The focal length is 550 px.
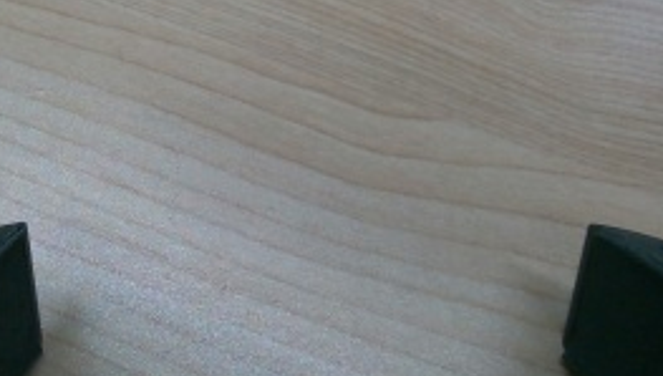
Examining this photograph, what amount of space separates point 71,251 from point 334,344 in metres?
0.052

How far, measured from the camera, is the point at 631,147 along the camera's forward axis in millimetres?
124

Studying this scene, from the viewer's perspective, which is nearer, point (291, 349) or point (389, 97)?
point (291, 349)

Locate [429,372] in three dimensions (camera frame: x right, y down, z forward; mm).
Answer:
(17, 32, 97)

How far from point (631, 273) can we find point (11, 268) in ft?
0.282

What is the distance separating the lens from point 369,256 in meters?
0.106

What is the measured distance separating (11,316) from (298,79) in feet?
0.253

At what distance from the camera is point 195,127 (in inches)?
4.48

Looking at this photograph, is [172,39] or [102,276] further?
[172,39]

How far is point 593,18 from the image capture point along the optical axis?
141 mm

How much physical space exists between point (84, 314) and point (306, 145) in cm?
5.5

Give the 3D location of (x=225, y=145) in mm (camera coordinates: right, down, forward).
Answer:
(-22, -9, 113)

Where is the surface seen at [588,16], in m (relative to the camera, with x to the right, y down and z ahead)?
(0.060, -0.041, 0.141)

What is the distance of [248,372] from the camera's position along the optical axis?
0.093 meters

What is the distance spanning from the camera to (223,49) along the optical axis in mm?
124

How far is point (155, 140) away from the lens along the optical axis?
0.111 meters

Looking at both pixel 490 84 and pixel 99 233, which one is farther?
pixel 490 84

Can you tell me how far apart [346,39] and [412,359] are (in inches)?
2.86

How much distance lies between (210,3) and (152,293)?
72mm

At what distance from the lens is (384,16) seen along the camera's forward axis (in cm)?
13.4

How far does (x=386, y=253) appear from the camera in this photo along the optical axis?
0.106m
